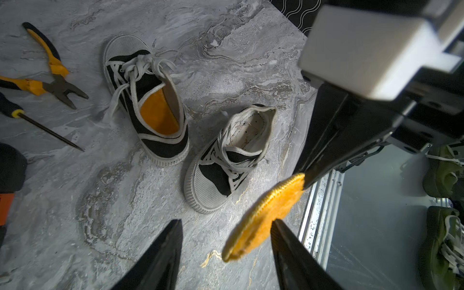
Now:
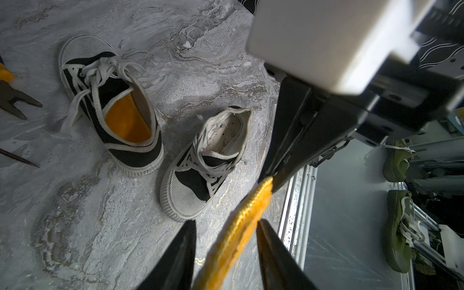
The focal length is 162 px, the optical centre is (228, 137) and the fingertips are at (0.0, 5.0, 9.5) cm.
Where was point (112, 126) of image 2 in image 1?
[146, 118]
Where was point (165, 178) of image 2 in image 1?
[189, 170]
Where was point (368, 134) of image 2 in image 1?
[405, 140]
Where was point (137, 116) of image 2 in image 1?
[167, 110]
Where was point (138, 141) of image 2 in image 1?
[167, 133]
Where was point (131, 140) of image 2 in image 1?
[161, 132]
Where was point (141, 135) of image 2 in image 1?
[169, 127]
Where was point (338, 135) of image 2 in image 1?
[371, 137]
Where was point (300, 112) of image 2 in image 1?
[336, 116]
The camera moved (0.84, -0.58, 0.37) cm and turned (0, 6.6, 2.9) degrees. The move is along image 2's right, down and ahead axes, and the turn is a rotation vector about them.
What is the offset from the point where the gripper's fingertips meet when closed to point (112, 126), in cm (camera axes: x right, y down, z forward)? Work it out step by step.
Same point in image 1: (146, 118)
Lens distortion: small
Without the rotation = (146, 118) rotated by (0, -6.6, -2.9) degrees = (120, 122)
Shift in x = 120 − 112 = 8 px, too small to triangulate
Depth by eye ≈ 24.1 cm
Right of the camera ≈ -17.1 cm
Down from the camera ≈ -1.5 cm
Offset = (right, down, depth) − fingertips = (-17.1, -1.5, 24.1) − (0.0, 5.0, 9.5) = (-17.1, -6.5, 14.6) cm
If I closed now, would that point be between the fingertips? no
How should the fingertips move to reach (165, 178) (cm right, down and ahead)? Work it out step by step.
Same point in image 1: (189, 170)
Lens distortion: small
Without the rotation = (189, 170) rotated by (0, -6.6, -2.9) degrees = (170, 174)
Shift in x = 170 − 165 = 5 px, too small to triangulate
Depth by eye ≈ 27.9 cm
Right of the camera ≈ -10.8 cm
Down from the camera ≈ 6.7 cm
Offset = (right, down, depth) − fingertips = (-10.8, 6.7, 27.9) − (0.0, 5.0, 9.5) = (-10.8, 1.7, 18.4) cm
If I closed now, would that point be between the fingertips? no
